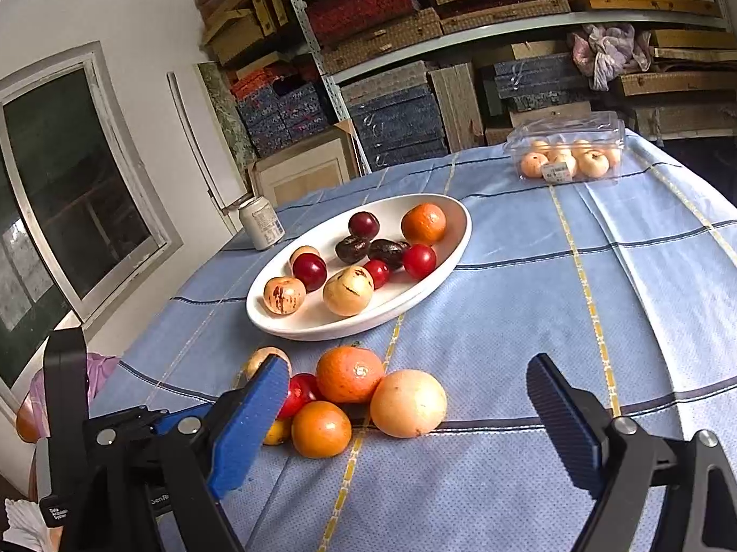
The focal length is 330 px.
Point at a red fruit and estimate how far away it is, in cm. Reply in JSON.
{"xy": [418, 260], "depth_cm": 29.5}
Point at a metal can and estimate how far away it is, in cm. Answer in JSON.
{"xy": [258, 218], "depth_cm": 53.0}
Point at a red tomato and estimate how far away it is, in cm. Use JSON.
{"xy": [303, 385], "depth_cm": 20.8}
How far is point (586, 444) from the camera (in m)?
0.064
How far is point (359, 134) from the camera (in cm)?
142.1
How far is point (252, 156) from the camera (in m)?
1.640
